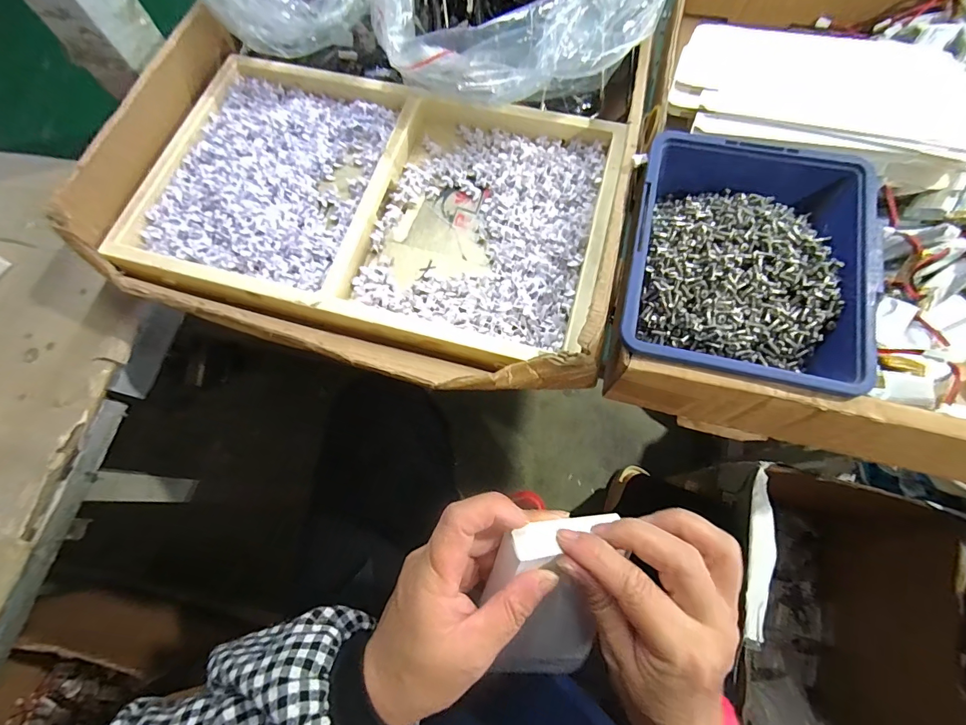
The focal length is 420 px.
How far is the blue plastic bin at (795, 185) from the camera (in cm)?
24.2
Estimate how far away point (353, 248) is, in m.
0.28
